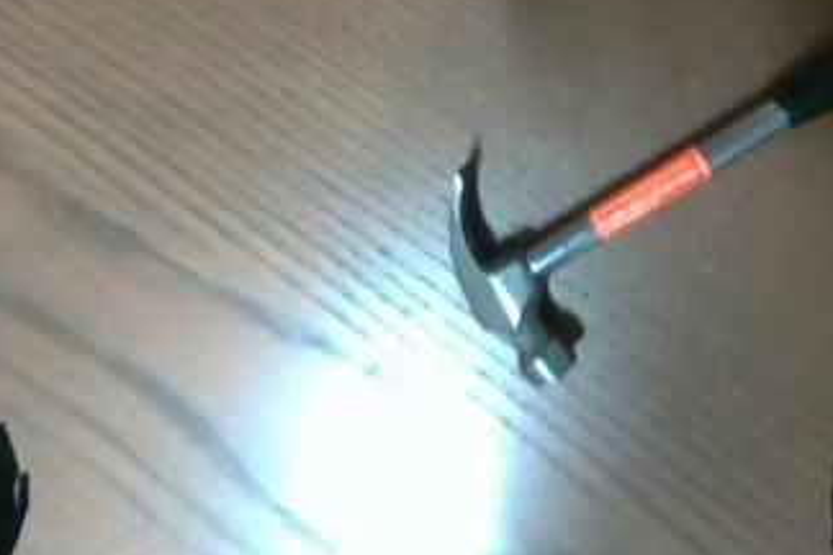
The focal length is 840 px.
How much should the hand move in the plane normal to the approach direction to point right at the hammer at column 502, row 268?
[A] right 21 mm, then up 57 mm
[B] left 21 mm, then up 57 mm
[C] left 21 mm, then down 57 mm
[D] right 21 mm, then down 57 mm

[D]

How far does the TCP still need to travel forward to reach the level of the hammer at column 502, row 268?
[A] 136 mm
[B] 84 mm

[A]

